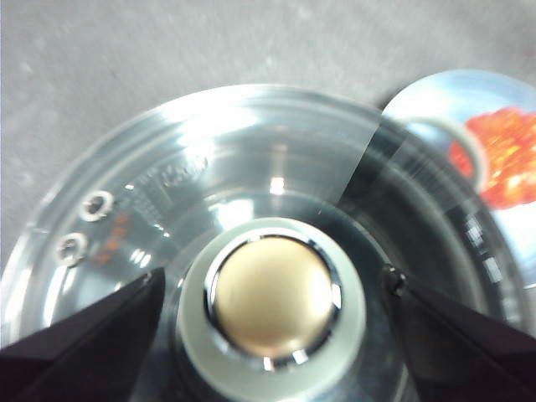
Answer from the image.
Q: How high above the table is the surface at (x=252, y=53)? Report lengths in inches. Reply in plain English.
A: It's 0.0 in up.
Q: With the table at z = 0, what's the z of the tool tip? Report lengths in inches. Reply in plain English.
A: The drop is 7.3 in.
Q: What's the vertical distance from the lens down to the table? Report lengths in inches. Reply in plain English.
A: The camera is at 12.5 in.
